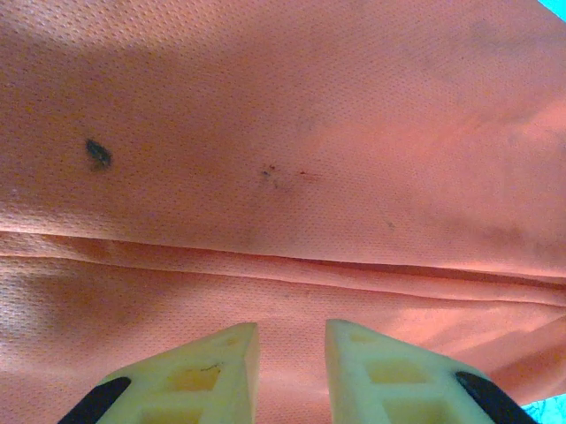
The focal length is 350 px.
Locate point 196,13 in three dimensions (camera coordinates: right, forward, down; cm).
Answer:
(-2.5, 9.6, -5.6)

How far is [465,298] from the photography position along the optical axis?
193 mm

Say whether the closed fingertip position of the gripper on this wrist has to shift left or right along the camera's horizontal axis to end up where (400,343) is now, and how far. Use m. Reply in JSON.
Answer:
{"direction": "right", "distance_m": 0.023}

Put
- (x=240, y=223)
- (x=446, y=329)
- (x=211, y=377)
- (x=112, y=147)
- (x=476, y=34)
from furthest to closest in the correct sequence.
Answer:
(x=446, y=329) → (x=476, y=34) → (x=240, y=223) → (x=112, y=147) → (x=211, y=377)

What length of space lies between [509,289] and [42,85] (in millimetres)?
249

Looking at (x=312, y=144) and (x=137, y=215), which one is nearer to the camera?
(x=137, y=215)

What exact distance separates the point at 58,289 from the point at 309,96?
0.325 ft

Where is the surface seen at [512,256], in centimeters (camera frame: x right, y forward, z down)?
(13.5, 20.3, 2.6)

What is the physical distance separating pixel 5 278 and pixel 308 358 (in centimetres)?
11.4

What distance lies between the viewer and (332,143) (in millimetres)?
128

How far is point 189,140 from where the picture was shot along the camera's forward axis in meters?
0.105

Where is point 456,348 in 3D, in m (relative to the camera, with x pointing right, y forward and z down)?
(0.102, 0.204, 0.081)

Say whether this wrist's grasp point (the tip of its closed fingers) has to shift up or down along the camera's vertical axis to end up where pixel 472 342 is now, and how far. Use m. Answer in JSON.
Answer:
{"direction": "down", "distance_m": 0.046}

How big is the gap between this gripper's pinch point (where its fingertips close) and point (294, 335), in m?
0.054

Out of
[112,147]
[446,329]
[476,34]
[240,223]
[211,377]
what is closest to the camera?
[211,377]

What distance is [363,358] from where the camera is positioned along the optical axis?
70mm

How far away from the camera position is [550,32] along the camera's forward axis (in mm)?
165

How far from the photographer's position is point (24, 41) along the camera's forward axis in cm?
8.1

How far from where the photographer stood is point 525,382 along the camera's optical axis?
0.784 ft

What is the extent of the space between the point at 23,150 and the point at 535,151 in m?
0.226

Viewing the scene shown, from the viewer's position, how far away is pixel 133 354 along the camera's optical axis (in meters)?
0.114

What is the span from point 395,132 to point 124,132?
0.100 meters

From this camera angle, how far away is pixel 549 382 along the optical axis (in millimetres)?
251

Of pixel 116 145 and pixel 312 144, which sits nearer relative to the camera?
pixel 116 145

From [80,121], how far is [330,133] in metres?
0.079

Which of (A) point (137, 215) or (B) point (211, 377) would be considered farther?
(A) point (137, 215)

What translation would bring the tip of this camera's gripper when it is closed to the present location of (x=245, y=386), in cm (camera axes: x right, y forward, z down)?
(-1.1, -2.0, 0.3)
